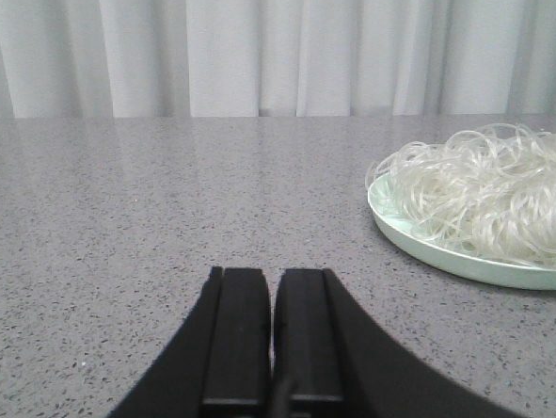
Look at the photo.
Measured from the camera, the point at (204, 180) is 45.0cm away.
Between the point at (517, 37) and the point at (227, 185), the distance is 49.9cm.
Between the point at (425, 226) and the point at (214, 100), the one that lies farther from the camera is the point at (214, 100).
The camera is separated from the point at (526, 409) by 19.8cm.
From the camera, the point at (532, 9) is more distant than the point at (227, 185) by 22.8cm.
Seen from the camera, the point at (517, 37) lies at a depth of 65.5cm.
